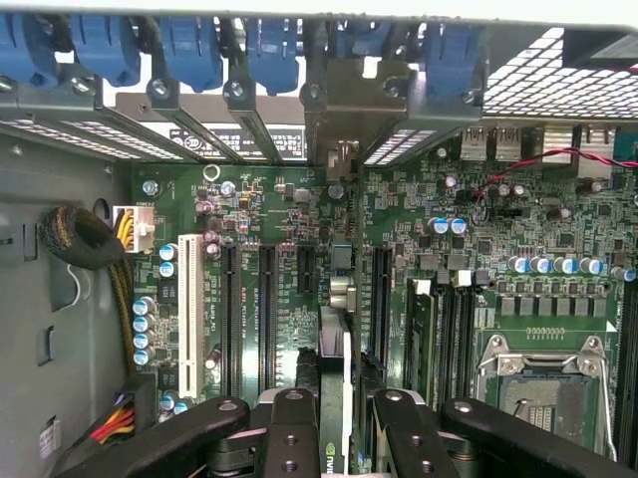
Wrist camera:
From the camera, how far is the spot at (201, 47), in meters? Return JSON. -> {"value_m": 0.088}
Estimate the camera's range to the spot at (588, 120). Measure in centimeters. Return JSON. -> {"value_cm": 17.6}
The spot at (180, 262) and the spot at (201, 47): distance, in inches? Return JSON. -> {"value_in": 5.2}
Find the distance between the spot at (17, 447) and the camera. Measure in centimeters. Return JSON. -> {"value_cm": 14.2}
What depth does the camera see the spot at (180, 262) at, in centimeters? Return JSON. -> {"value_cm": 20.1}
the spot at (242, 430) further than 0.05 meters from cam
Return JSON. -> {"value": true}
